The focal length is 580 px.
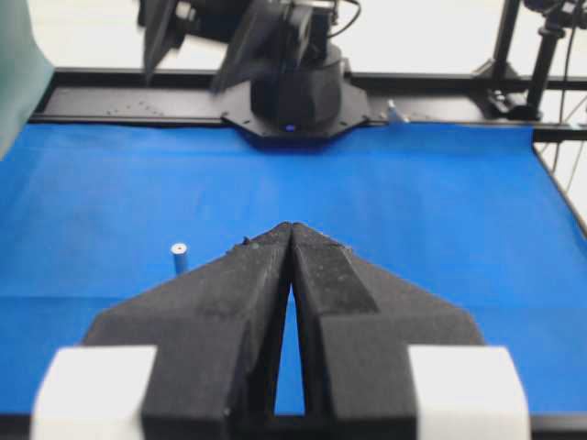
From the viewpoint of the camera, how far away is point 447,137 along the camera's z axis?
657mm

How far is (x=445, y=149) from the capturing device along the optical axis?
0.659 meters

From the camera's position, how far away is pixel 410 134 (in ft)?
2.190

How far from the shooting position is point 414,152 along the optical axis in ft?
2.172

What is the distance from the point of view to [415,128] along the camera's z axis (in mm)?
667
